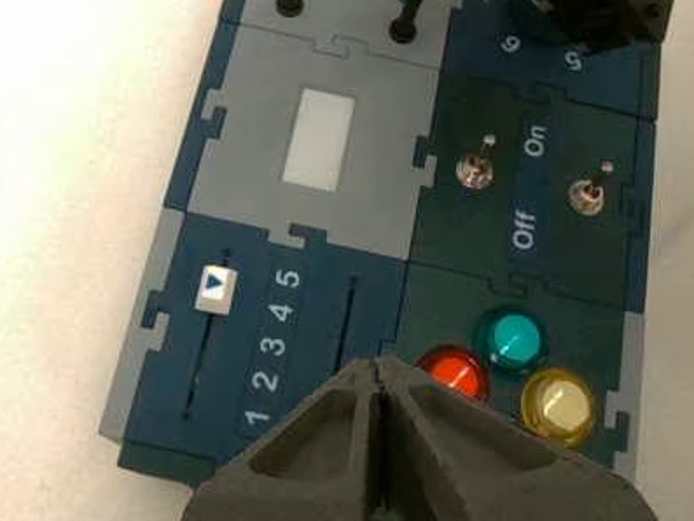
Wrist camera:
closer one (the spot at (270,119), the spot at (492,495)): The spot at (492,495).
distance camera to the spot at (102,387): 15.2 inches.
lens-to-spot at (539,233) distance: 13.7 inches.
